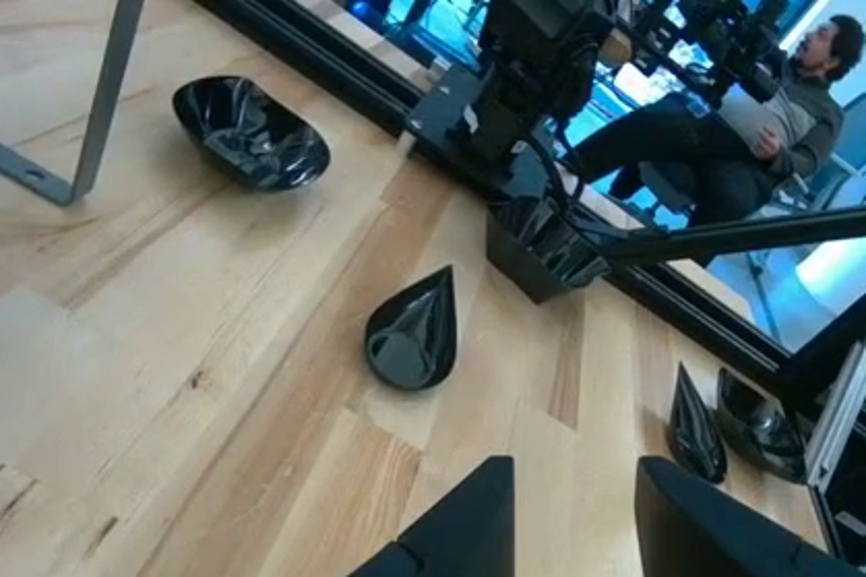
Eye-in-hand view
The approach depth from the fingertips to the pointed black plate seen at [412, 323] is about 24 cm.
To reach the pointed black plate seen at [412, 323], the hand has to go left.
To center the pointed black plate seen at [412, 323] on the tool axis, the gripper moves 7 cm left and 4 cm down.
